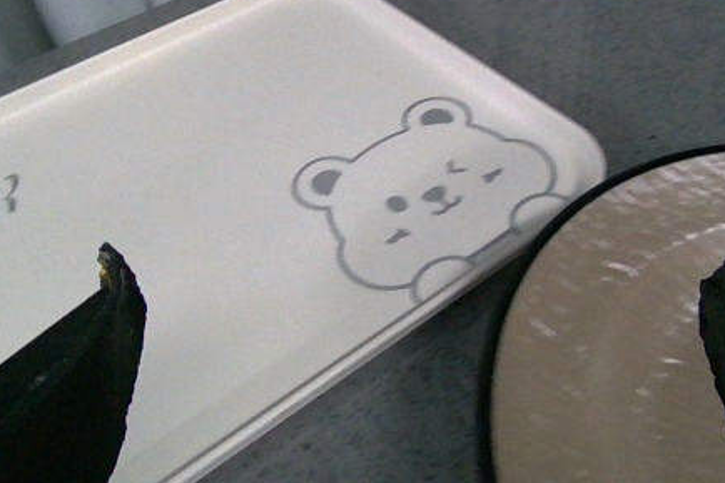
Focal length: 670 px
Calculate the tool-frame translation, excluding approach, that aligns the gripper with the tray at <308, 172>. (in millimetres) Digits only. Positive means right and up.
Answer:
[-33, -106]
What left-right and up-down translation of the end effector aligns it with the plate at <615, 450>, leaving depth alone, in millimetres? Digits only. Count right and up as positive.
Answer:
[68, -105]
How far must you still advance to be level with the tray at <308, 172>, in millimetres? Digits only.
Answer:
212
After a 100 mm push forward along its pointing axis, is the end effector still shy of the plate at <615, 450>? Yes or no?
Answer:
No
